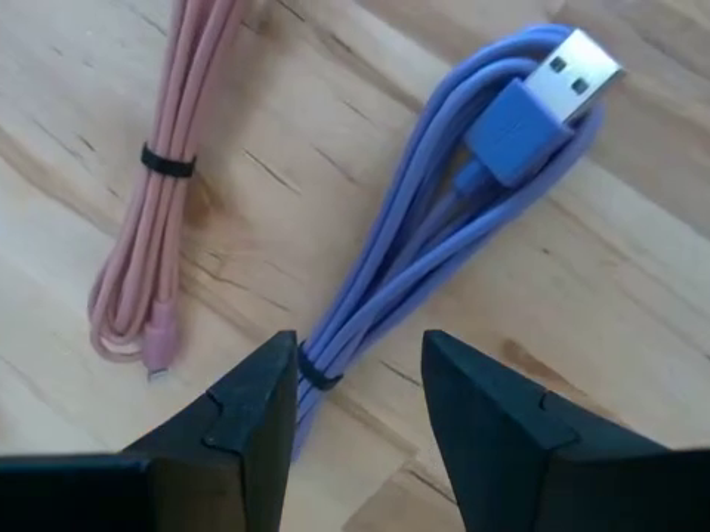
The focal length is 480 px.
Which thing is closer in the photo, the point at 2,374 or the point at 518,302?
the point at 518,302

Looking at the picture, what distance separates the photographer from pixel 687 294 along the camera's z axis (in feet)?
0.365

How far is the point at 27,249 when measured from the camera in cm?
16.2

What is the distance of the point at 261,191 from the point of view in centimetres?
13.1

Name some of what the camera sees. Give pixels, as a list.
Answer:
- pink cable (159, 222)
- bundled purple USB cable (445, 207)

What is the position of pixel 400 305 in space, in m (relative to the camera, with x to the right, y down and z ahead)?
(0.011, 0.010, 0.120)

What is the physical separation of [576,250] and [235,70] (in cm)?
9.5

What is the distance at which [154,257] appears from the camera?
138 millimetres

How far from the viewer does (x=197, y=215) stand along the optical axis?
139 millimetres

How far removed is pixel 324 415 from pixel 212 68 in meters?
0.104

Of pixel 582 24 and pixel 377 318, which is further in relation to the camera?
pixel 377 318

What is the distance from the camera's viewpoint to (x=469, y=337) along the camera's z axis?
12.8cm

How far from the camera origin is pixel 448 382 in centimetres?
9.0

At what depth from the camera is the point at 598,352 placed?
12.0cm

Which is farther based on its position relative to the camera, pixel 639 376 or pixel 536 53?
pixel 639 376

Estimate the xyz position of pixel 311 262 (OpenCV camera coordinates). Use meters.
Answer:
(-0.012, -0.001, 0.134)

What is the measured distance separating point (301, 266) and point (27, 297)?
0.113m

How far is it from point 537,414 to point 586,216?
0.196ft
